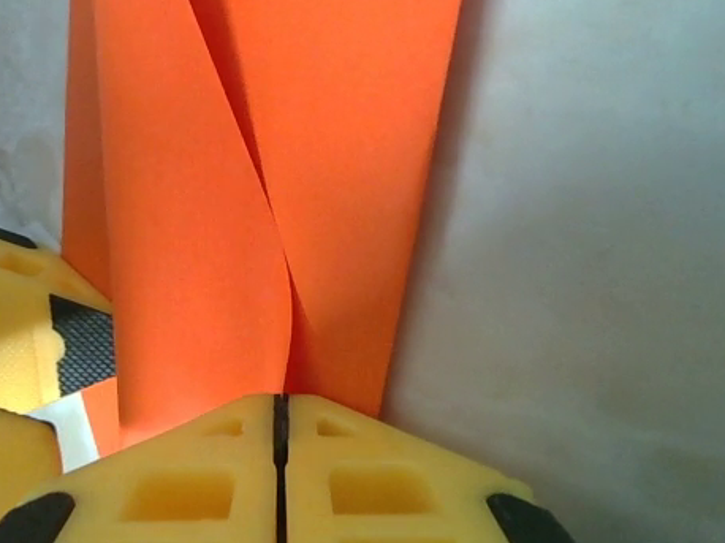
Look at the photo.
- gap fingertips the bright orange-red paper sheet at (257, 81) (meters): 0.052
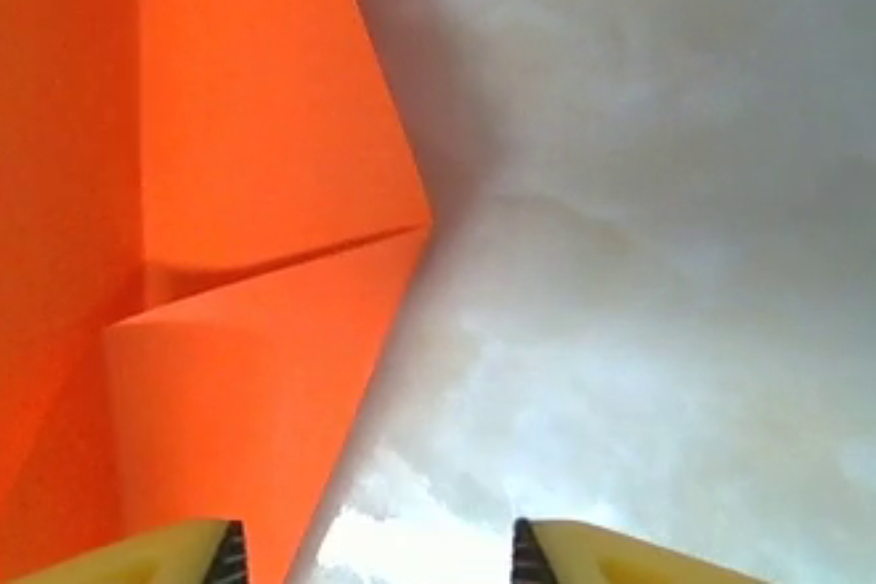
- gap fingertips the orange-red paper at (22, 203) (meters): 0.079
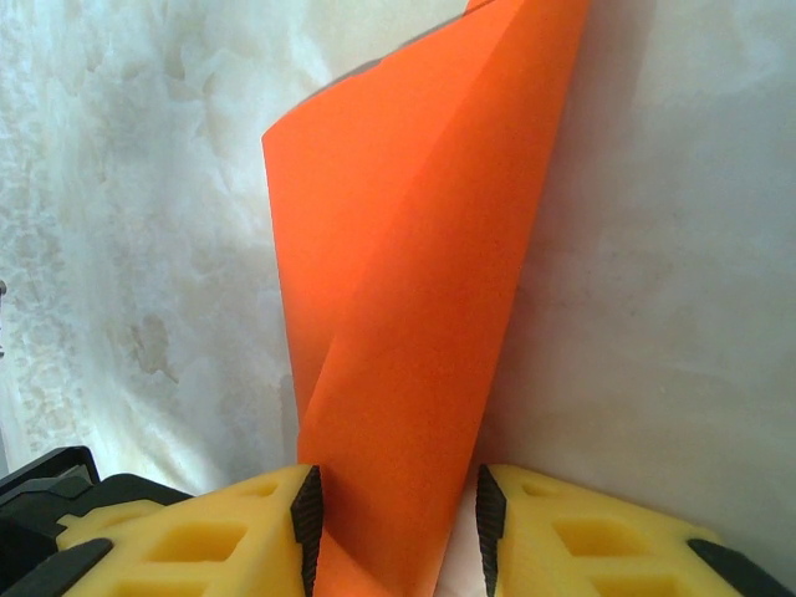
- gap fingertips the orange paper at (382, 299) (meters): 0.042
